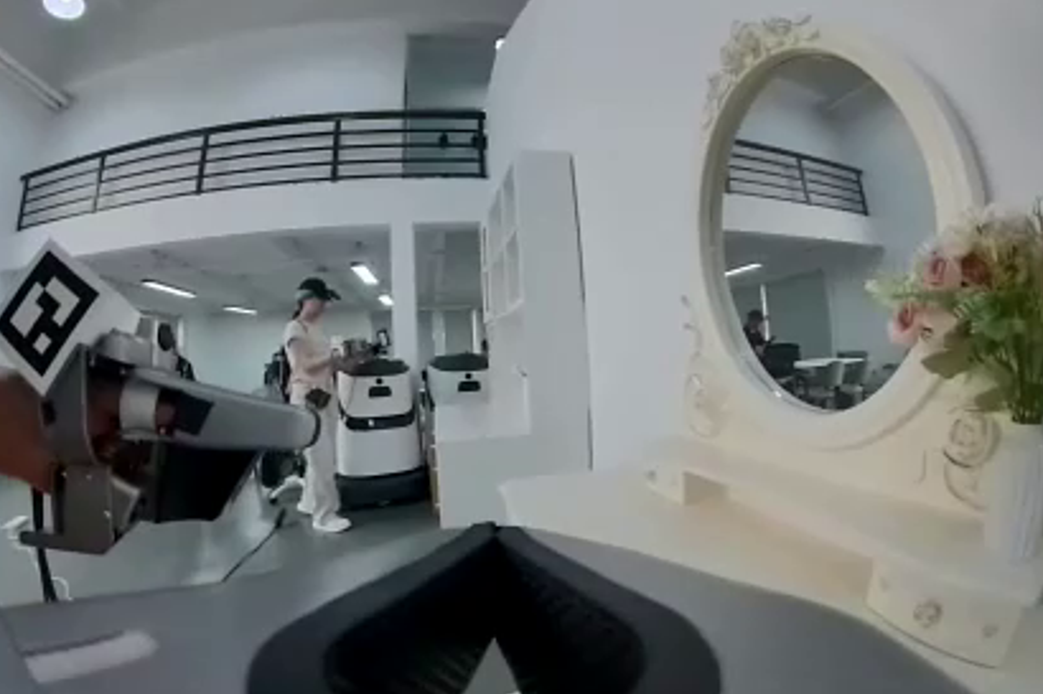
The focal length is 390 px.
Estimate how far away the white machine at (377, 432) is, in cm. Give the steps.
Real span ≈ 51.8 cm
Edge pixels: (338, 435), (417, 429)
Apparent span = √((417 - 338)² + (435 - 429)²) = 79 px
Distance from the camera = focal length · real span / apparent span = 390 · 51.8 / 79 = 255.7 cm
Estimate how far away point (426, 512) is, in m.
2.307
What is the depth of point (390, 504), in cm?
244.3
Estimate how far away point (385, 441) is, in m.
2.431
